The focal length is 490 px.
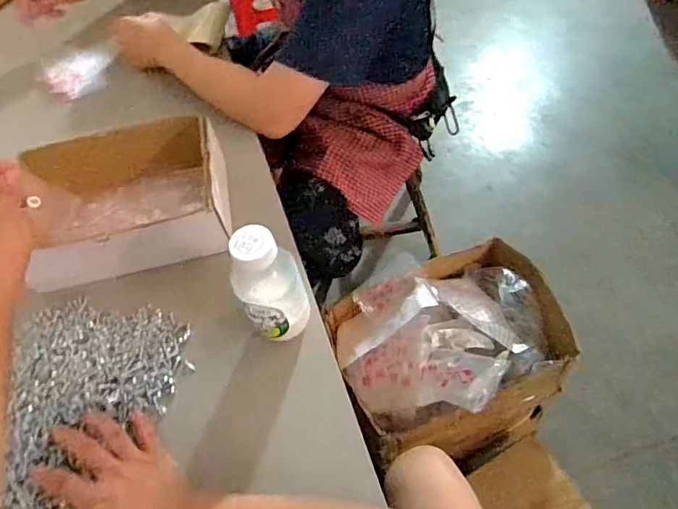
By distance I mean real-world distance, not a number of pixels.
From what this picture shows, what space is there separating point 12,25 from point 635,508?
177.2 centimetres

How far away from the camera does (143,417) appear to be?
1.677ft

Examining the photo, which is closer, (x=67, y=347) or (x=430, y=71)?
(x=67, y=347)

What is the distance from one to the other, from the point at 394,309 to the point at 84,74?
70.3 centimetres

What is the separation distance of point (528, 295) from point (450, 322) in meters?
0.164

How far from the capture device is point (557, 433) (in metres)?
1.097

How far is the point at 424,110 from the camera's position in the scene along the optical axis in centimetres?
103.8

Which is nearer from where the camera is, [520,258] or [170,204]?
[170,204]

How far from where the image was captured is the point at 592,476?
1088mm

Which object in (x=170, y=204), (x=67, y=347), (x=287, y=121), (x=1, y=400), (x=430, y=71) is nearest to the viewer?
(x=1, y=400)

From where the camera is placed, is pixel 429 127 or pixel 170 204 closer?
pixel 170 204

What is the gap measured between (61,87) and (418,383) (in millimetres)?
832

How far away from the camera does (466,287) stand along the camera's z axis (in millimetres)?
1016

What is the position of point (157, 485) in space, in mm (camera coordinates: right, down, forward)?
(-161, 205, 443)

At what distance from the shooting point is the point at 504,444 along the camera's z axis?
1117 mm

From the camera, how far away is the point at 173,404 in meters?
0.534

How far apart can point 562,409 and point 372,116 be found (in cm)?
77.1

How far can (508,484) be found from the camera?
112.9 cm

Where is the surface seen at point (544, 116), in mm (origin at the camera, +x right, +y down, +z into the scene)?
(840, -566, 1966)

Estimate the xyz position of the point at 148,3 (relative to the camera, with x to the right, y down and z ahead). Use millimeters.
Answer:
(-369, -487, 967)

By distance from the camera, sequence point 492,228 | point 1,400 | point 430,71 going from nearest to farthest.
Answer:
point 1,400
point 430,71
point 492,228

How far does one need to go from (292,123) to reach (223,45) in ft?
0.863

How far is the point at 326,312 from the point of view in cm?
100.6
